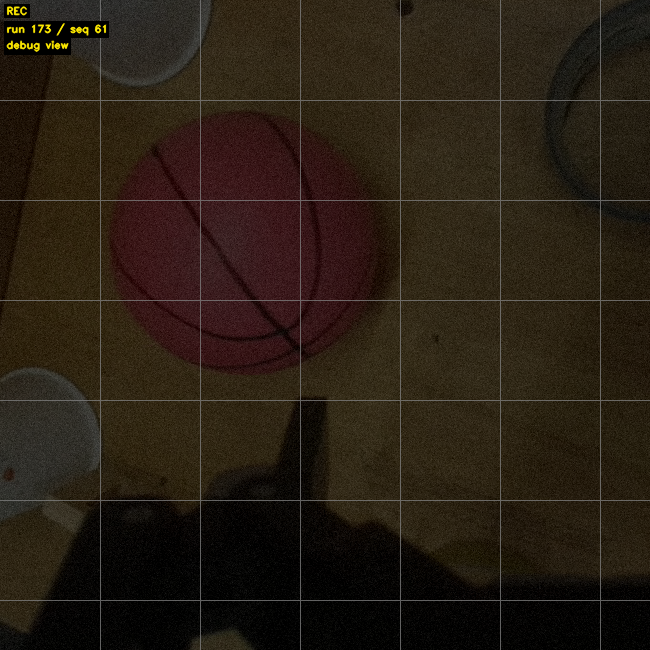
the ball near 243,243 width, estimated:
11.1 centimetres.
